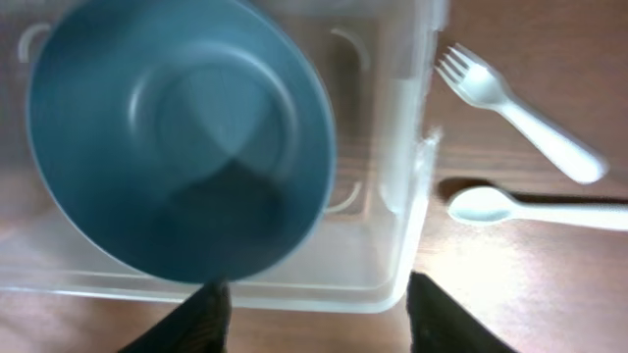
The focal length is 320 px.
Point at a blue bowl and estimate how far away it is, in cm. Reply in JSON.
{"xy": [182, 119], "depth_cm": 23.5}
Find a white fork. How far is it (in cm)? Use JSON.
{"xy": [474, 79], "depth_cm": 23.5}
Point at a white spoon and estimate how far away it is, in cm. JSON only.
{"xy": [483, 206], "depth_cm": 26.7}
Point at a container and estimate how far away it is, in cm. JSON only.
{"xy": [365, 39], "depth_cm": 23.3}
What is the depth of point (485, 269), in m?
0.290
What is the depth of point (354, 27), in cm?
23.1
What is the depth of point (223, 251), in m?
0.214
